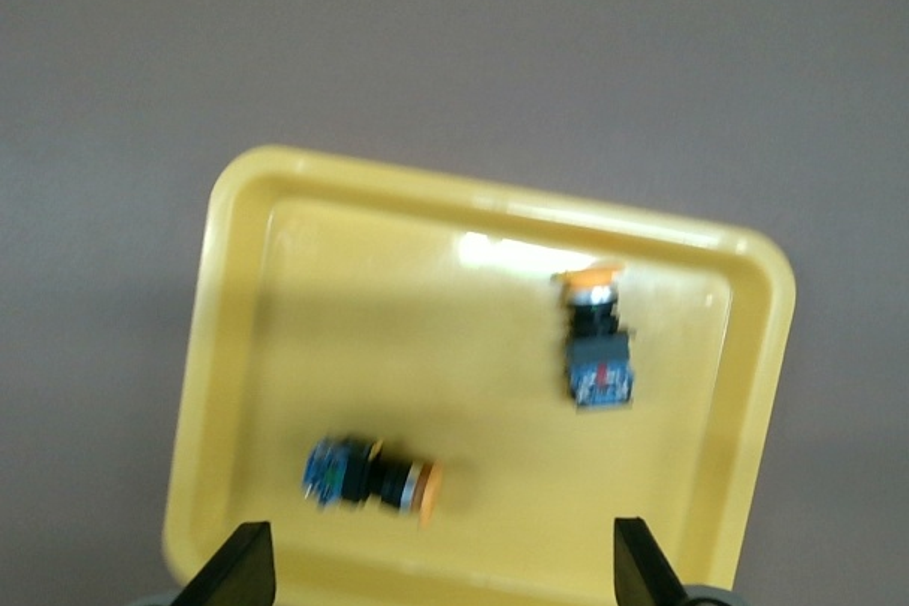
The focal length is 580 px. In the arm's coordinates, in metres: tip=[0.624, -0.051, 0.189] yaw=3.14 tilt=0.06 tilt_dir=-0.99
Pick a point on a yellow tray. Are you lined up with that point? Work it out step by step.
Yellow tray: pixel (380, 301)
Spot straight below the gripper: (472, 396)
Error right in the image ≈ -0.055 m
Error up in the image ≈ 0.059 m
Image right, in the arm's axes = (cos(yaw), sin(yaw)) = (cos(3.14), sin(3.14)) = (-1.000, 0.002)
Image up, in the arm's axes = (-sin(yaw), cos(yaw)) = (-0.002, -1.000)
Move = error right × image right + error up × image up = -0.055 × (-1.000, 0.002) + 0.059 × (-0.002, -1.000) = (0.055, -0.059) m
Target = tip + move = (0.624, -0.051) + (0.055, -0.059) = (0.679, -0.110) m
Length of the move = √(0.055² + (-0.059)²) = 0.081 m
Lined up (within 0.02 m)? 0.081 ≥ 0.02, so no
